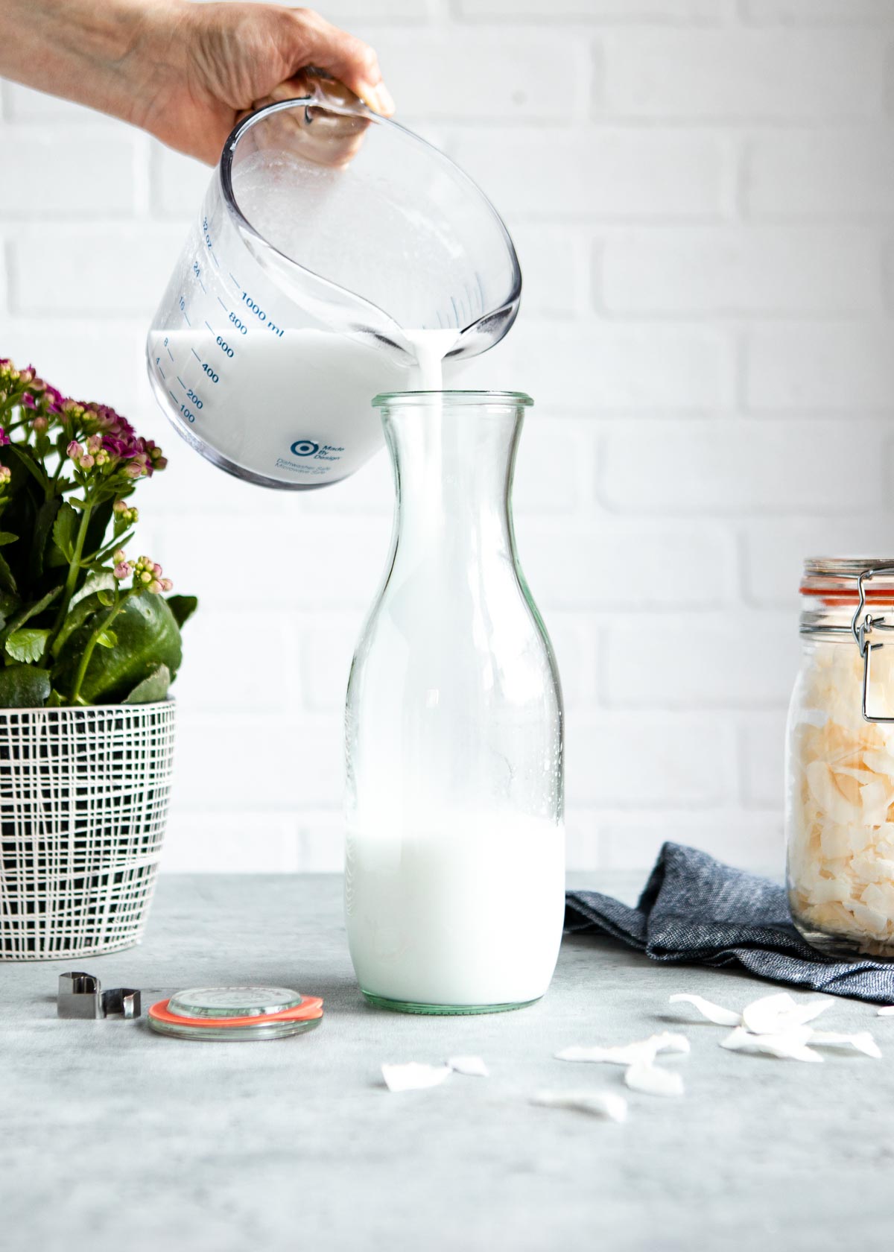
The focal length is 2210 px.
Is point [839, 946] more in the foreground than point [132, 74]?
Yes
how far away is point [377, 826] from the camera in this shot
33.7 inches
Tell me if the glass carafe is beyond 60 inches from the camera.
No
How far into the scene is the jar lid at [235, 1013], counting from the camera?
33.1 inches
